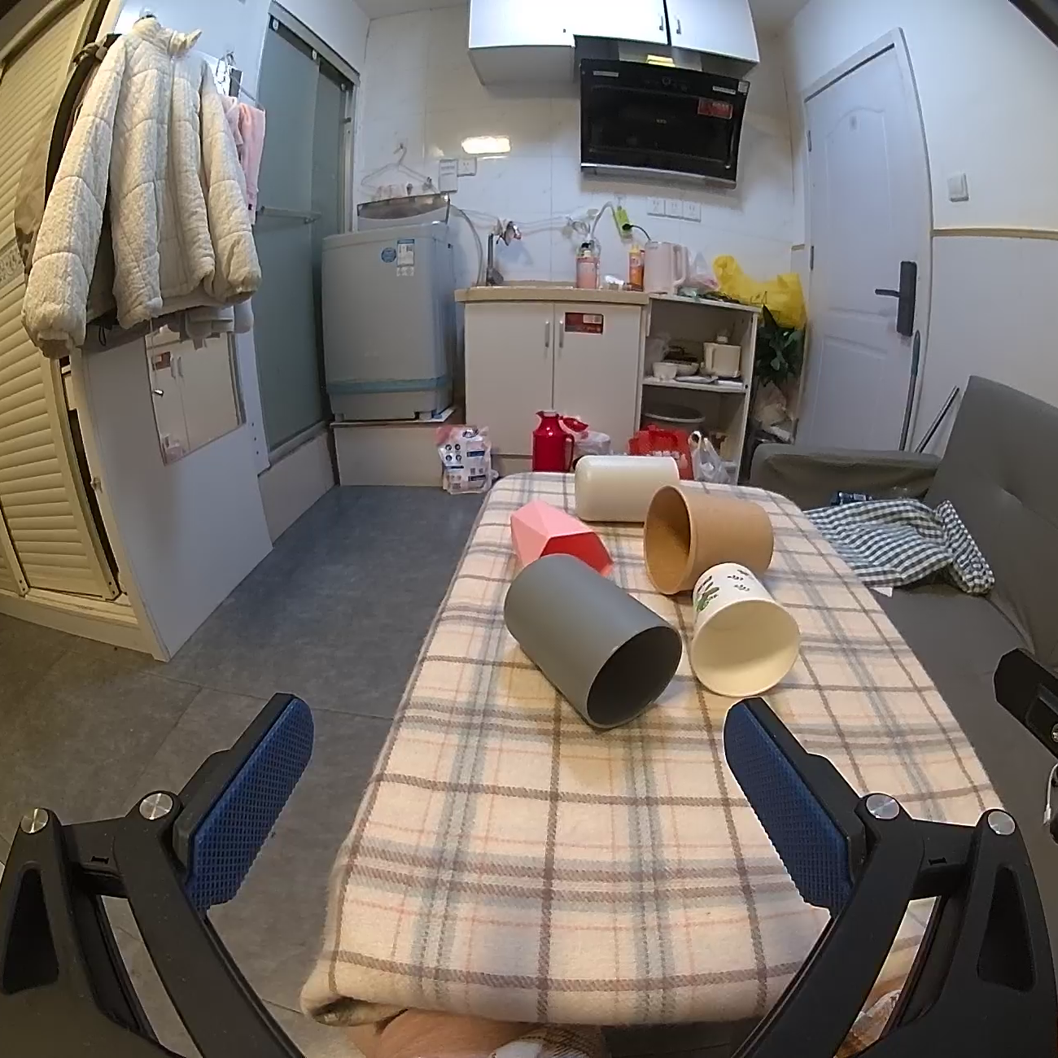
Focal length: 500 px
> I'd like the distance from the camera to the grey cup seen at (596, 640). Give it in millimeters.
The camera is 260 millimeters from the grey cup seen at (596, 640).
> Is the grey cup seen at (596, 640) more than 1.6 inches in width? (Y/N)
Y
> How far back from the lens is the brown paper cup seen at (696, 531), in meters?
I'd say 0.363 meters.
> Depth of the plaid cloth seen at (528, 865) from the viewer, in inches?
Depth: 8.0 inches.
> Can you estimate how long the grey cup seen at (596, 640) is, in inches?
4.6 inches end to end.
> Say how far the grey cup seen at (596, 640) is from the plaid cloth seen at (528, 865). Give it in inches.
I get 4.8 inches.
